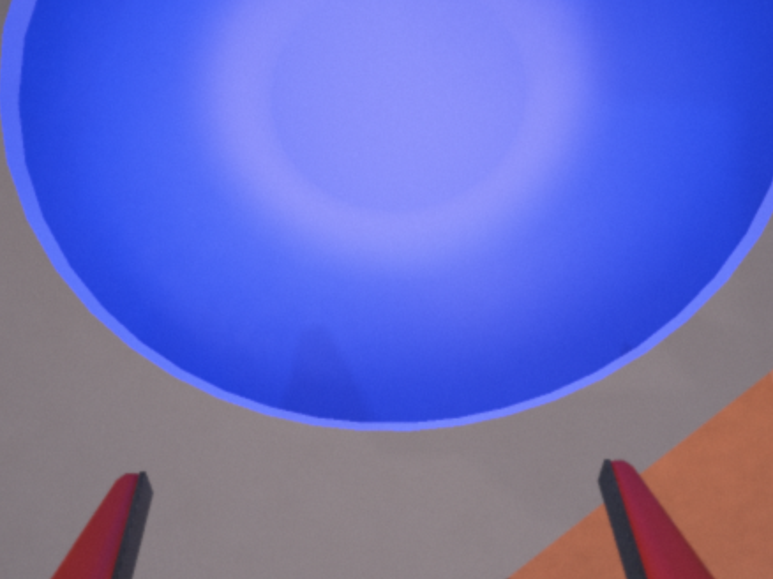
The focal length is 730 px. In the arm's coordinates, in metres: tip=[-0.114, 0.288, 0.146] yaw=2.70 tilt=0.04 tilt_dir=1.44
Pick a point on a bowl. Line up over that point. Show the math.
Bowl: pixel (403, 127)
Spot straight below the gripper: (365, 189)
Error right in the picture ≈ 0.009 m
Error up in the picture ≈ 0.016 m
Picture right, in the arm's axes = (cos(yaw), sin(yaw)) = (cos(2.70), sin(2.70)) = (-0.904, 0.427)
Picture up, in the arm's axes = (-sin(yaw), cos(yaw)) = (-0.427, -0.904)
Move = error right · picture right + error up · picture up = 0.009 · (-0.904, 0.427) + 0.016 · (-0.427, -0.904) = (-0.015, -0.011) m
Target = tip + move = (-0.114, 0.288) + (-0.015, -0.011) = (-0.129, 0.277) m
Distance to move = √((-0.015)² + (-0.011)²) = 0.019 m
Lined up already (within 0.02 m)? 0.019 < 0.02, so yes
